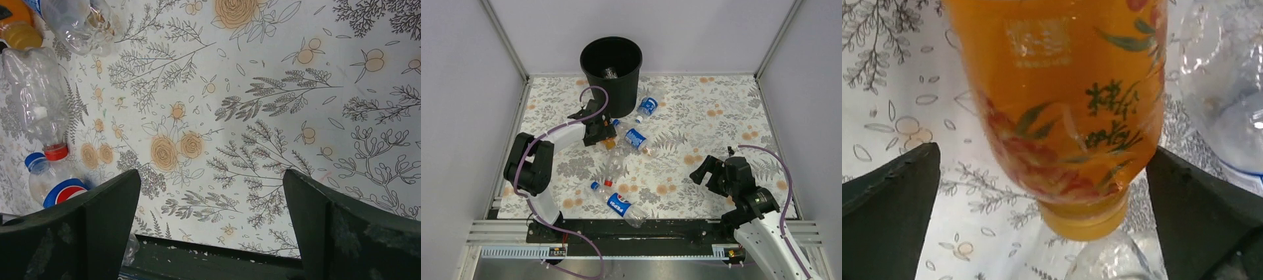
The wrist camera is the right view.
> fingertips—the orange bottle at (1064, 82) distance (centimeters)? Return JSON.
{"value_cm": 6.0}
